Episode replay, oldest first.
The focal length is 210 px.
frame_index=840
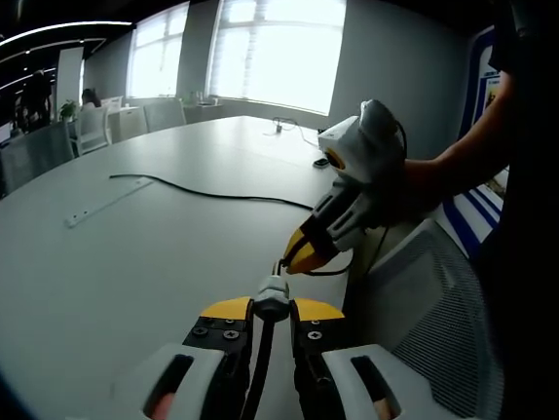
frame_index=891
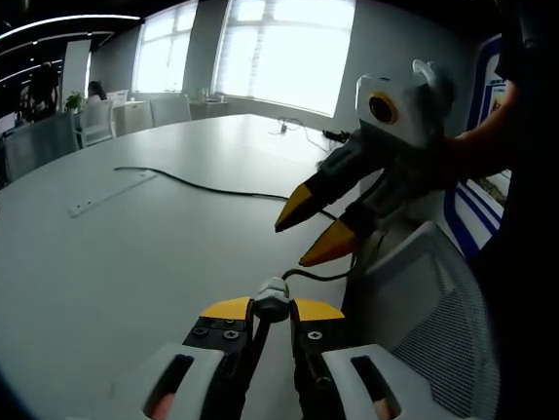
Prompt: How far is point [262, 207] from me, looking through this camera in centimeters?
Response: 50.6 cm

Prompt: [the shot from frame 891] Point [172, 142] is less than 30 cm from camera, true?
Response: no

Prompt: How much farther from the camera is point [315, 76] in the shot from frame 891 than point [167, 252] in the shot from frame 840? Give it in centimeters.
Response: 169.6 cm

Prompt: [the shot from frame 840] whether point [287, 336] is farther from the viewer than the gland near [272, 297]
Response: yes

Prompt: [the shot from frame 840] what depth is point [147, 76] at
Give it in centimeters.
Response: 283.9 cm

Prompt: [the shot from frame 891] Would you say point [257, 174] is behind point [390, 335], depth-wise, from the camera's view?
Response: yes

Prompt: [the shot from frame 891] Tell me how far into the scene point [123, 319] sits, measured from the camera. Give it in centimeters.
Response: 19.2 cm

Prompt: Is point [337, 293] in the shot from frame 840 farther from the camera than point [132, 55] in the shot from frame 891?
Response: no

